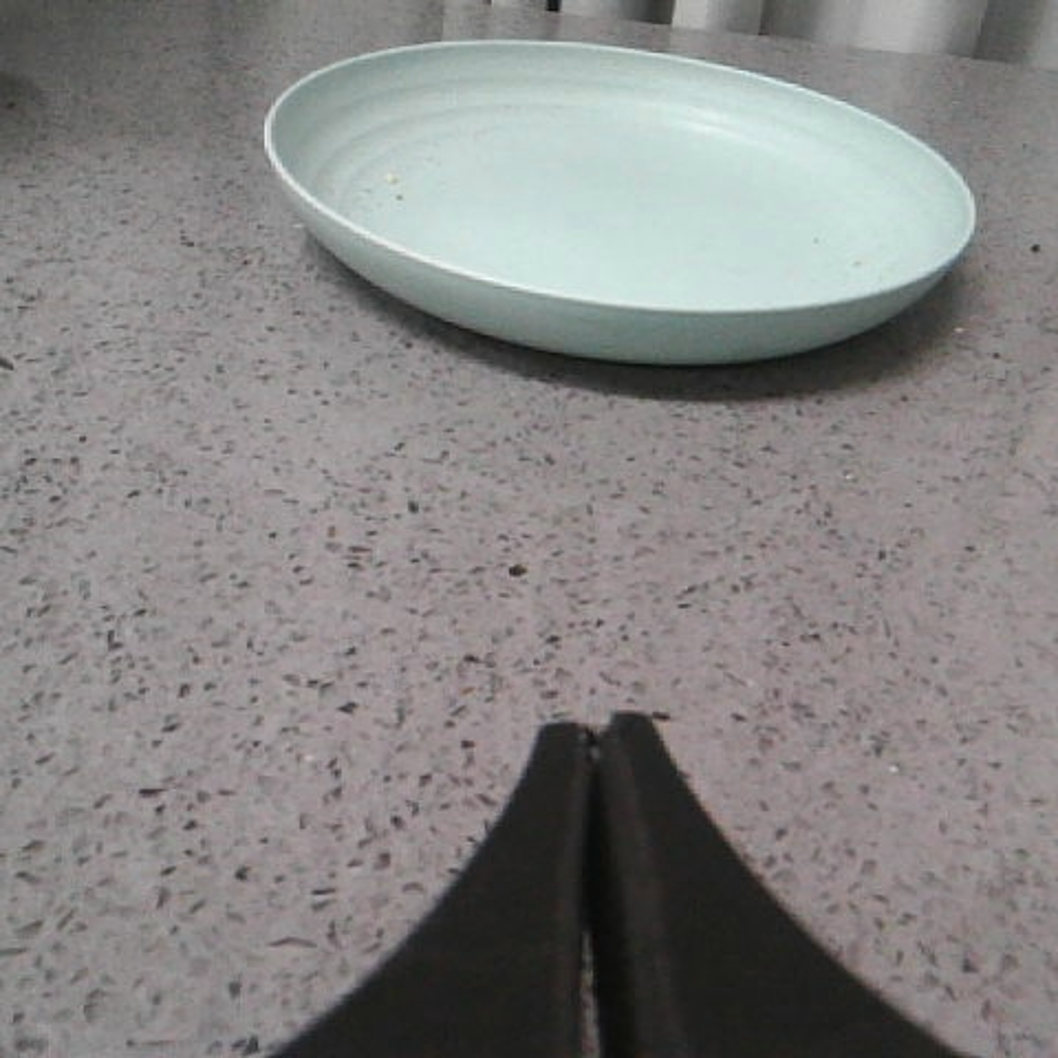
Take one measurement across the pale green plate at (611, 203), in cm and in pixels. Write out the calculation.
Physical size ≈ 19.1 cm
Edges: (272, 161), (961, 247)
Size in pixels = √((961 − 272)² + (247 − 161)²) = 694 px
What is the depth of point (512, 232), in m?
0.32
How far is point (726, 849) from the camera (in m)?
0.09
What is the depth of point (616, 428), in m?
0.25
